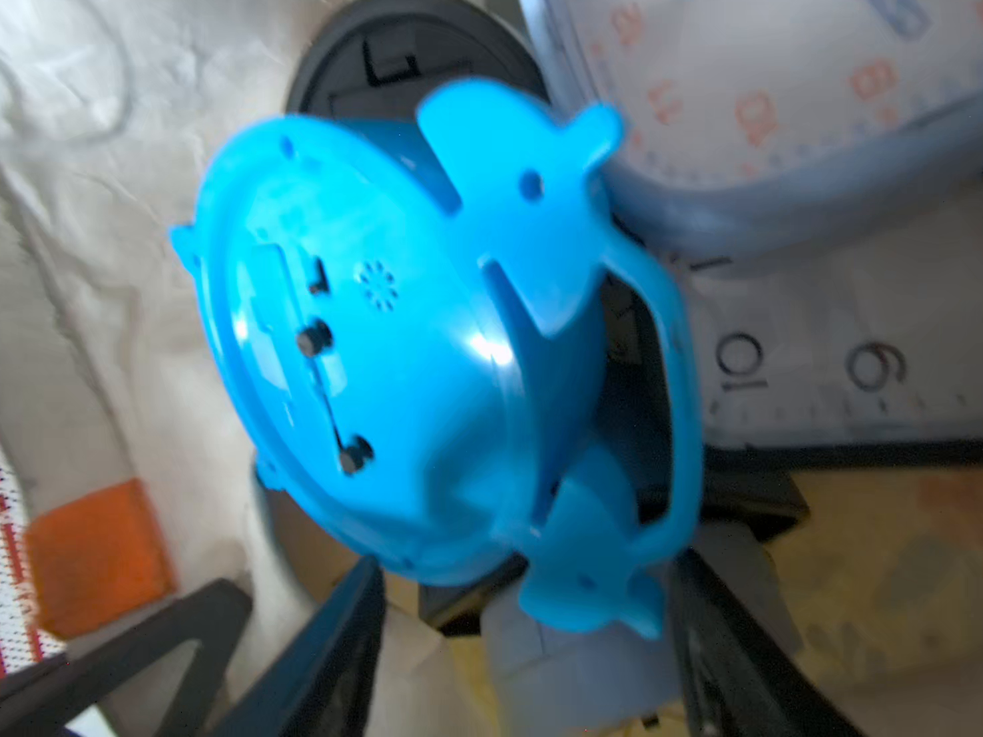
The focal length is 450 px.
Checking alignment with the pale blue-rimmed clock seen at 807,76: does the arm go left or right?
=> right
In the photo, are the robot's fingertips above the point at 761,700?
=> yes
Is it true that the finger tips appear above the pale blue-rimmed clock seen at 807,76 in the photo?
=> no
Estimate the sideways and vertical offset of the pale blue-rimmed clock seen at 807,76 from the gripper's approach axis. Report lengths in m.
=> right 0.048, then up 0.090
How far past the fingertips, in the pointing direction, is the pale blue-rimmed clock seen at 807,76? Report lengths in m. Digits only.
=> 0.023
